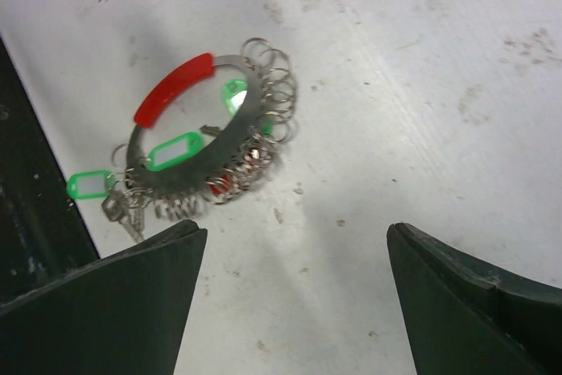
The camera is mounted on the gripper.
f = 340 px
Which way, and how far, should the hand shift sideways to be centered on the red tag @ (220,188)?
left 0.056 m
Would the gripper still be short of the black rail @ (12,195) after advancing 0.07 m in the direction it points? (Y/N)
Y
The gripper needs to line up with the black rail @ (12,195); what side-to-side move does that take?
left 0.259 m
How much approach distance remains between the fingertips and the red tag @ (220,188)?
approximately 0.076 m
